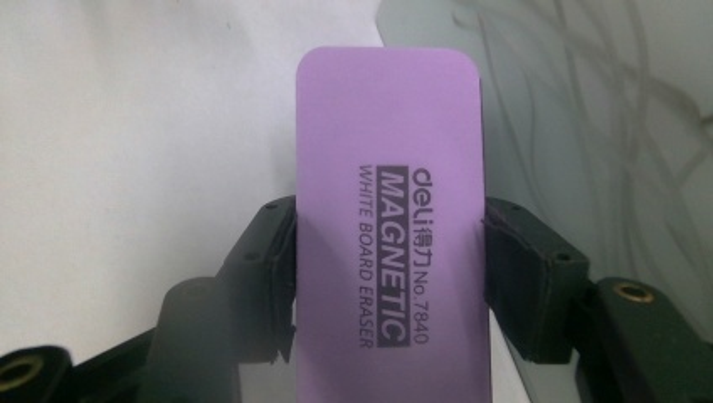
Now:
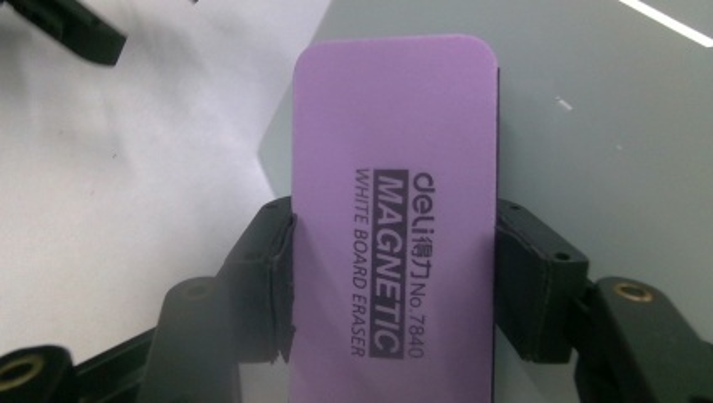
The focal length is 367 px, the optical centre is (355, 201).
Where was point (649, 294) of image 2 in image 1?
on the gripper
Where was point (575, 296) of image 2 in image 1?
on the gripper
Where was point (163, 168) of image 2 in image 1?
[277, 38]
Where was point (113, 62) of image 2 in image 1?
out of view
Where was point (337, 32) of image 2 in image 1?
out of view
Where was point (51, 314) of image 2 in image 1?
[194, 185]
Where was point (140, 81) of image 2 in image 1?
out of view
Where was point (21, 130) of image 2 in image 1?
out of view
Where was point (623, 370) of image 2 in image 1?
on the gripper
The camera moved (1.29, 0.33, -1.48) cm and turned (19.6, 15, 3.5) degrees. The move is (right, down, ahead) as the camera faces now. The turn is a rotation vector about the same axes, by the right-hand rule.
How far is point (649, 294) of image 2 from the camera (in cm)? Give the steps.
Match in image 1: it moves with the camera, so can't triangulate
Depth ≈ 6.2 cm
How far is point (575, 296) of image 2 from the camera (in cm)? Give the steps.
Match in image 1: it moves with the camera, so can't triangulate
Depth ≈ 6.7 cm
